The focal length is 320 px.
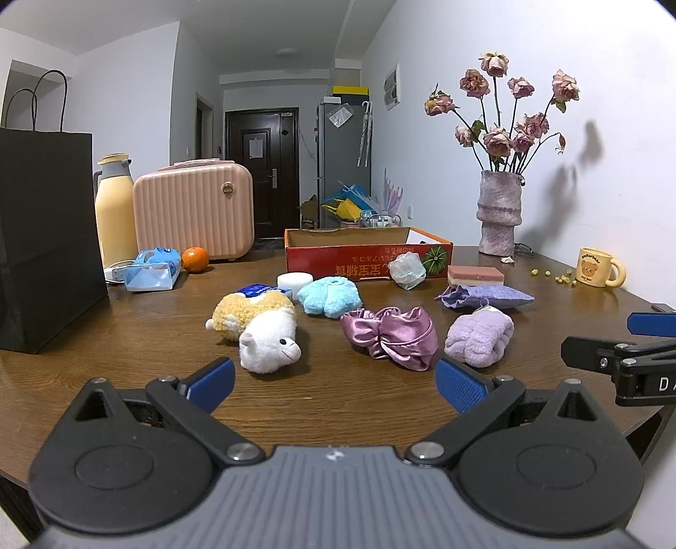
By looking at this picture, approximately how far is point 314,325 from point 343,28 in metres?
3.382

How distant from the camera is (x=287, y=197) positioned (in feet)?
16.164

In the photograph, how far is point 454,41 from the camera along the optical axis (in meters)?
1.192

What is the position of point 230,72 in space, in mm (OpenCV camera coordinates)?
(-1609, -3191, 3853)

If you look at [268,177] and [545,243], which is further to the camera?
[268,177]

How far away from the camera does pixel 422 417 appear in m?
0.249

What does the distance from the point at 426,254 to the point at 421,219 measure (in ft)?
4.823

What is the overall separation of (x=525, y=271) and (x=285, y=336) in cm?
64.0

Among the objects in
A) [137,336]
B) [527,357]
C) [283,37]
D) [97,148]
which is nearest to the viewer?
[527,357]

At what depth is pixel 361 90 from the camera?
119.81 inches

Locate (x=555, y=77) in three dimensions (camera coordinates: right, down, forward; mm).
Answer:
(539, -505, 511)

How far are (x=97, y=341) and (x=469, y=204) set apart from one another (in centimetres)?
147.7

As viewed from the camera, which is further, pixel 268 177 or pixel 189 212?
pixel 268 177

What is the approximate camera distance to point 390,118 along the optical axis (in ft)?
7.979

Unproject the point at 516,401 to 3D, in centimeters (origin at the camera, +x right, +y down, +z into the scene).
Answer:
(5.3, 3.5, 7.8)

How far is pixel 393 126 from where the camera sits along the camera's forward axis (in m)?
2.354

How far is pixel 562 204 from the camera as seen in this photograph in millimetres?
763

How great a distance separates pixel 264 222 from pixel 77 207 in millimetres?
4739

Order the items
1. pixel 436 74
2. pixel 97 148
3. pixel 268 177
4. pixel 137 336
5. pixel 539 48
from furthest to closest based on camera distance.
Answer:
pixel 268 177 → pixel 97 148 → pixel 436 74 → pixel 539 48 → pixel 137 336

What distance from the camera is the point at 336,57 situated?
3293 millimetres

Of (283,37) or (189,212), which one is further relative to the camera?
(283,37)

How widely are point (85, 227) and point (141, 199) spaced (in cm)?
23.7

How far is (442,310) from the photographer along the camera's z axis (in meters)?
0.465
